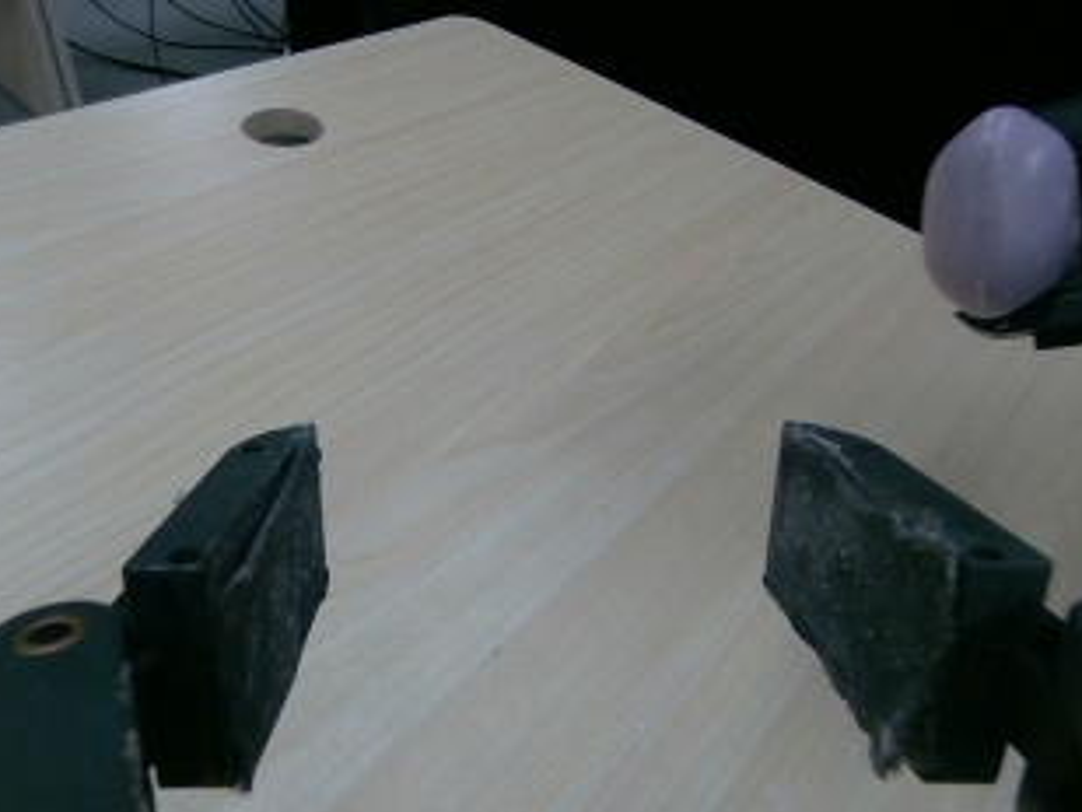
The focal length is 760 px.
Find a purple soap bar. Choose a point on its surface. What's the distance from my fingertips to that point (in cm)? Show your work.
Where the fingertips would meet: pixel (555, 470), depth ≈ 11.4 cm
Purple soap bar: pixel (1003, 201), depth ≈ 18.7 cm
Forward = object depth − fingertip depth = 18.7 − 11.4 = 7.3 cm
Right of the fingertips ≈ 11.8 cm
Down from the fingertips ≈ -6.2 cm
Distance = √(forward² + right² + down²) = √(7.3² + 11.8² + (-6.2)²) = 15.2 cm
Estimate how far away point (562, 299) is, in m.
0.395
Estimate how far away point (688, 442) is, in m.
0.336
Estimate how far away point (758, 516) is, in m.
0.313
